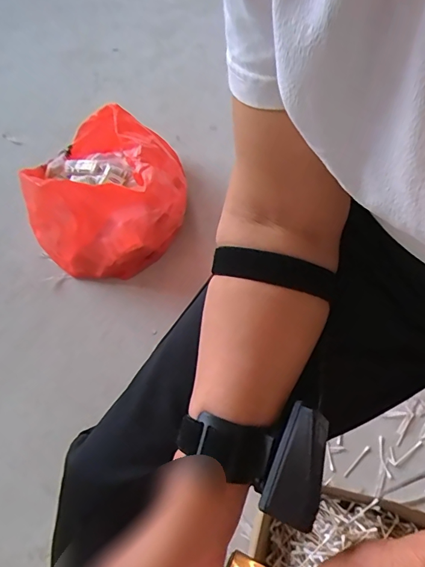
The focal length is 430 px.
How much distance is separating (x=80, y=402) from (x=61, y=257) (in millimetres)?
311

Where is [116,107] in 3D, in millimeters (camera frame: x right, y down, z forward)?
(-214, -392, 962)

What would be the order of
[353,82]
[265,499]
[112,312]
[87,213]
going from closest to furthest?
1. [353,82]
2. [265,499]
3. [87,213]
4. [112,312]

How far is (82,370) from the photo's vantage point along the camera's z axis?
2.742 ft

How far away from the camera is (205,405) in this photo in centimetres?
28.0

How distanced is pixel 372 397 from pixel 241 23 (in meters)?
0.273

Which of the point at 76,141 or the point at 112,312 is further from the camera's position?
the point at 76,141

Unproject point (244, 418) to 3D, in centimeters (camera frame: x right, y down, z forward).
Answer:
(2.1, 8.6, 27.7)

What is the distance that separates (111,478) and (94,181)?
74.9cm

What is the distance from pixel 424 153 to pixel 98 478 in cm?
28.8

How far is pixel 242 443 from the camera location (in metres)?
0.270

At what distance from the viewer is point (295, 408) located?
0.920 feet

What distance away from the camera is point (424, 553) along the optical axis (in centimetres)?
23.9

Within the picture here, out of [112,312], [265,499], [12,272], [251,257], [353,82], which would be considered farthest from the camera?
[12,272]

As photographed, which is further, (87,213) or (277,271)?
(87,213)

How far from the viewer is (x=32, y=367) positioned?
83.5 cm

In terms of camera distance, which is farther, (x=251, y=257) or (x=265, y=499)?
(x=251, y=257)

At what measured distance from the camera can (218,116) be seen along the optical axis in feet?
4.005

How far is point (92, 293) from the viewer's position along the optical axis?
92.5 centimetres

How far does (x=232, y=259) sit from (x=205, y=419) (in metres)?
0.115

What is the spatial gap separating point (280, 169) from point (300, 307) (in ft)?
0.300

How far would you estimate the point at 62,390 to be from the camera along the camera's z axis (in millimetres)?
810

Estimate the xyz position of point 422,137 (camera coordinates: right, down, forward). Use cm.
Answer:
(8.8, -6.1, 18.1)
